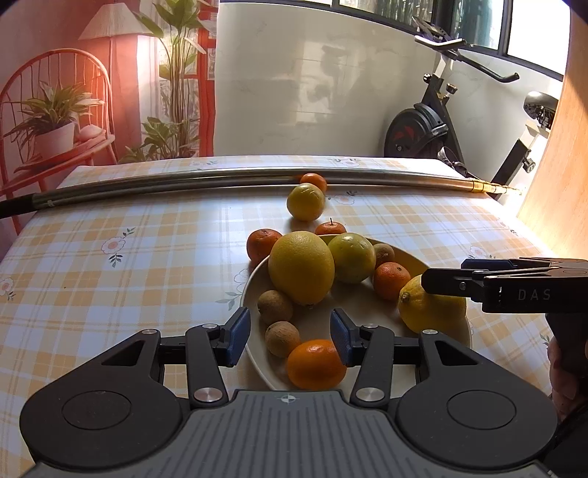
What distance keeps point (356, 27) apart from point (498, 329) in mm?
1534

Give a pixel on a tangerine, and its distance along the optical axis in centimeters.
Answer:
(316,364), 15.5 centimeters

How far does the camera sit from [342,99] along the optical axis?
53.84 inches

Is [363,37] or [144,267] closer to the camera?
[144,267]

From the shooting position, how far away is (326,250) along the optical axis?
8.69 inches

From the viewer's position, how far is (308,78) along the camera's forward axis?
49.29 inches

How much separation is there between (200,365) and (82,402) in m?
0.038

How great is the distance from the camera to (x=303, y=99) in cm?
132.5

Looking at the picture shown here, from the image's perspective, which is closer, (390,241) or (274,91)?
(390,241)

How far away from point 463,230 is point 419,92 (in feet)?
4.746

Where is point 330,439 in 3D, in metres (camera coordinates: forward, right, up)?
(0.046, 0.008, -0.039)

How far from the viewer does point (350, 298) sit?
0.244 metres

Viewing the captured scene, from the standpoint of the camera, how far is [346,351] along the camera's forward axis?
99 mm

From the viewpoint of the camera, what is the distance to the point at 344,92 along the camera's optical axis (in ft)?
4.386

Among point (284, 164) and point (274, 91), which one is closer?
point (284, 164)

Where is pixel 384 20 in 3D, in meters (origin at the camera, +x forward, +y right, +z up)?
(1.082, 0.539, 1.287)

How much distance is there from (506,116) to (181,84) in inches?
56.37

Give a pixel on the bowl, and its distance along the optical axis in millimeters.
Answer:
(254, 283), 220 millimeters

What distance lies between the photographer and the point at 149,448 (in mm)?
39
